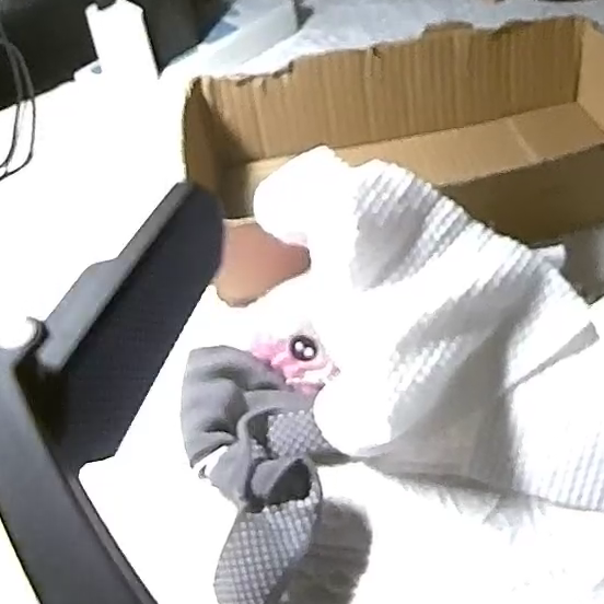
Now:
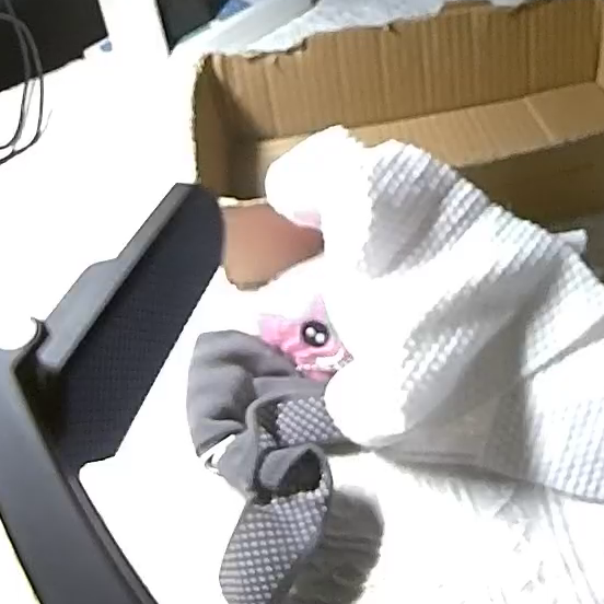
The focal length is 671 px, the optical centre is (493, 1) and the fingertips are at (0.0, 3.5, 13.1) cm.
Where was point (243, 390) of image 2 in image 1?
[234, 403]
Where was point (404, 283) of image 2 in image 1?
[389, 297]
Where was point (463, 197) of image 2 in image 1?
[445, 215]
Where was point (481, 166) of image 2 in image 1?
[463, 185]
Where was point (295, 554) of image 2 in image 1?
[287, 561]
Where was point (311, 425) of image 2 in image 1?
[301, 437]
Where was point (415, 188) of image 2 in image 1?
[398, 207]
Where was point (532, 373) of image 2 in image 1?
[514, 385]
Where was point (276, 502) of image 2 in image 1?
[268, 510]
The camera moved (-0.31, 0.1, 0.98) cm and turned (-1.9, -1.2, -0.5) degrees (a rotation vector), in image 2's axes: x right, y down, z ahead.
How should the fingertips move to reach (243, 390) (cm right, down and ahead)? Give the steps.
Same point in image 1: (234, 403)
Lens distortion: too large to triangulate
Depth by eye ≈ 23.0 cm
Right of the camera ≈ -10.4 cm
Down from the camera ≈ 16.1 cm
From the fingertips = (right, down, depth) − fingertips = (-10.4, 16.1, 23.0) − (0.0, 3.5, 13.1) = (-10.4, 12.6, 9.9) cm
Would closing now pinch that exact spot? no
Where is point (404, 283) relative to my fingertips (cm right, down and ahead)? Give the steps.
Same point in image 1: (389, 297)
Lens distortion: too large to triangulate
Depth by eye ≈ 23.7 cm
Right of the camera ≈ -3.4 cm
Down from the camera ≈ 10.7 cm
From the fingertips = (right, down, depth) − fingertips = (-3.4, 10.7, 23.7) − (0.0, 3.5, 13.1) = (-3.4, 7.2, 10.6) cm
Would closing now pinch that exact spot? no
